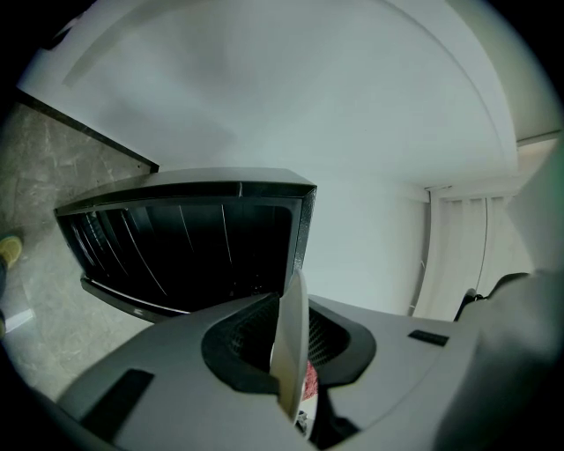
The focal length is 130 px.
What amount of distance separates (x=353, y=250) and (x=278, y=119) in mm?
1039

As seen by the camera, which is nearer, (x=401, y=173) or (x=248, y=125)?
(x=248, y=125)

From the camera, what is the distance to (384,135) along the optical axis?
47.8 cm

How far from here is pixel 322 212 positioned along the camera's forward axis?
0.96 metres

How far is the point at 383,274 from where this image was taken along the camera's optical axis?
42.11 inches

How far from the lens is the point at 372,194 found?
98.7 cm

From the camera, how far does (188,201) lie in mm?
167

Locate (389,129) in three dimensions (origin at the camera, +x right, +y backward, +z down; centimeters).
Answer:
(48.4, -42.8, -44.8)

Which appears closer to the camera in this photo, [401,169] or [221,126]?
[221,126]

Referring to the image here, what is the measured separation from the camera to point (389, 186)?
0.99 m

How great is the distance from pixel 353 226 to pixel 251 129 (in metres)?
0.96

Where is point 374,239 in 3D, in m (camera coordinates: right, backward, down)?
(0.792, -1.024, 0.107)

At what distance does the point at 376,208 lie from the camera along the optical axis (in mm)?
1002

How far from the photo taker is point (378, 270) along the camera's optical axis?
1.06 m

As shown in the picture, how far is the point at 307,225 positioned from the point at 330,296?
107.0 cm

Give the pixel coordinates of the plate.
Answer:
(290, 348)

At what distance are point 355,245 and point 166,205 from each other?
116.2 centimetres

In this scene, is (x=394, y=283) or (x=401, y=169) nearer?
(x=401, y=169)
